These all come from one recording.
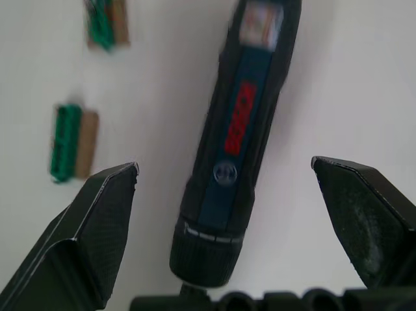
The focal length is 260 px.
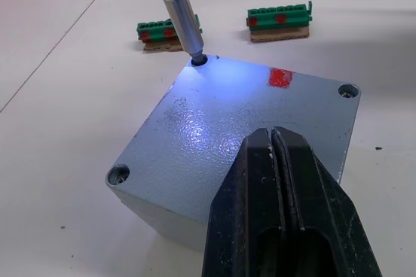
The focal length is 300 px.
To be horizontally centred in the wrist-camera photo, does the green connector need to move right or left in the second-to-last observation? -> right
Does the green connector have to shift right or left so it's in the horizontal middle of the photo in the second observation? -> left
